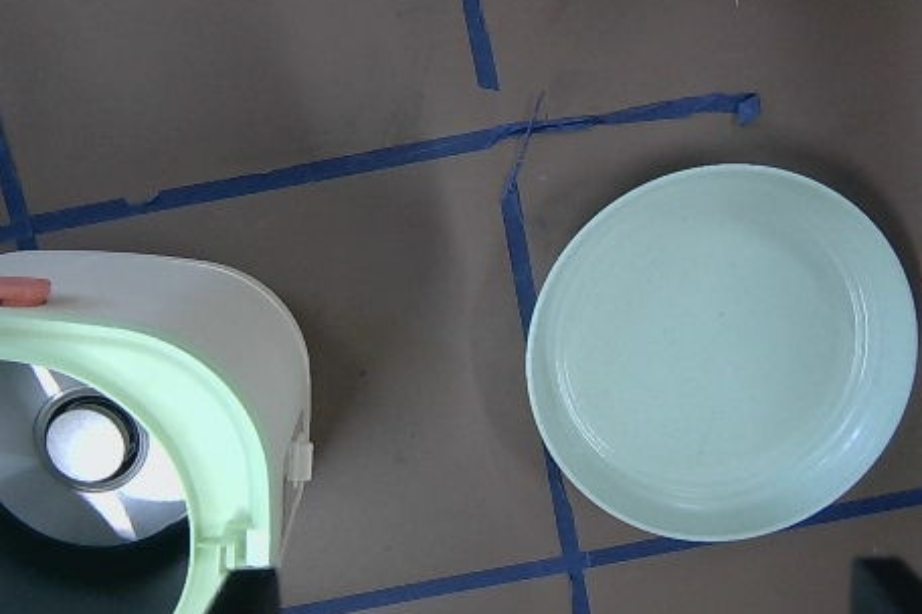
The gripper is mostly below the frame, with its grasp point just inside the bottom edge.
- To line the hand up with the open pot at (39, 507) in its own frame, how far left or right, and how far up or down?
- Left 22.7 cm, then down 9.3 cm
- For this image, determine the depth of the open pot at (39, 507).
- 44.3 cm
